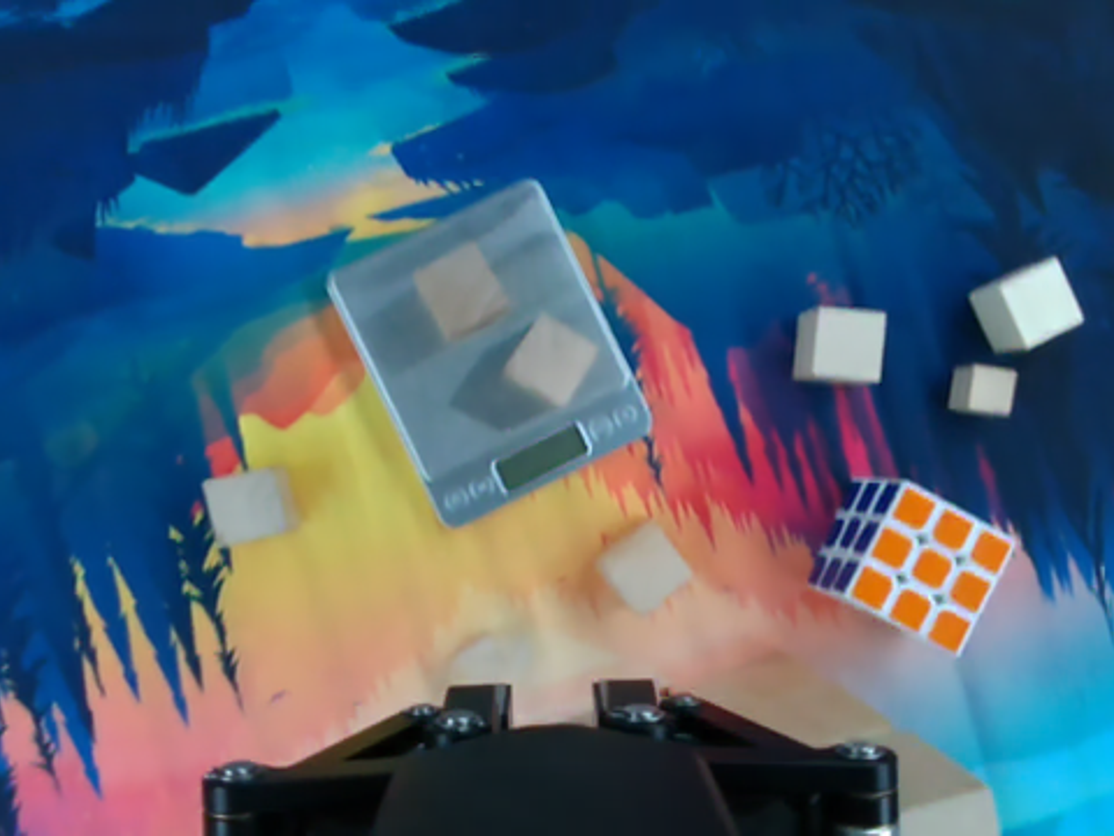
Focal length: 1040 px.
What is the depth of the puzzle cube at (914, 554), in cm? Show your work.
True size ≈ 5.5 cm
Opposite edges: (882, 616), (942, 501)
Size in the image = sqrt((942 - 882)^2 + (616 - 501)^2) = 130 px
Distance from the camera = focal length * true size / size in the image = 1040 * 5.5 / 130 = 44.0 cm
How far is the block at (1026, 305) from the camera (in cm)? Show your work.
True size ≈ 3.3 cm
Opposite edges: (1011, 275), (1044, 341)
Size in the image = sqrt((1044 - 1011)^2 + (341 - 275)^2) = 74 px
Distance from the camera = focal length * true size / size in the image = 1040 * 3.3 / 74 = 46.4 cm
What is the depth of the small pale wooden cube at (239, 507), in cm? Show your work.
True size ≈ 3.4 cm
Opposite edges: (210, 515), (292, 495)
Size in the image = sqrt((292 - 210)^2 + (515 - 495)^2) = 84 px
Distance from the camera = focal length * true size / size in the image = 1040 * 3.4 / 84 = 42.1 cm
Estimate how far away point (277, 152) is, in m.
0.473
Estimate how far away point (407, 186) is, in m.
0.477
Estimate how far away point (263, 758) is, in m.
0.471
